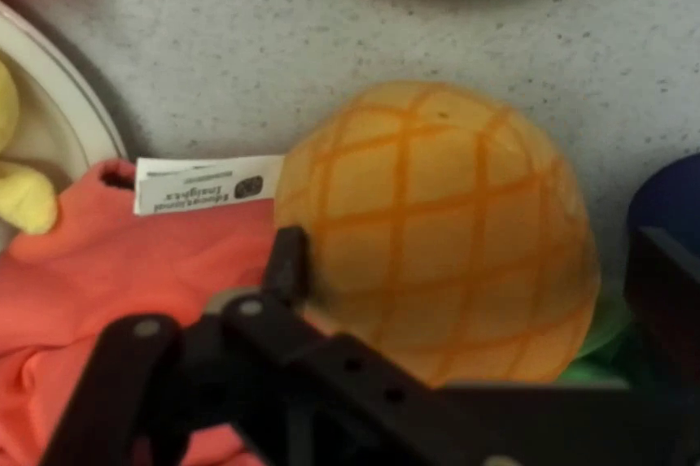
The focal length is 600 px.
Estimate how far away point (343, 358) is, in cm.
9.3
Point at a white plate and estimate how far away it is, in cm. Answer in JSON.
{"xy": [62, 80], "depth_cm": 17.3}
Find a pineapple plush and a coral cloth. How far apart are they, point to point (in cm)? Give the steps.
Pineapple plush: at (436, 206), depth ≈ 14.2 cm
Coral cloth: at (90, 279), depth ≈ 21.8 cm
Difference in the image plane ≈ 11.9 cm
Depth difference = 21.8 - 14.2 = 7.6 cm
Distance = √(difference in the image plane² + depth difference²) = √(11.9² + 7.6²) = 14.1 cm
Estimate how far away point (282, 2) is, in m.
0.18
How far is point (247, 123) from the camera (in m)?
0.20
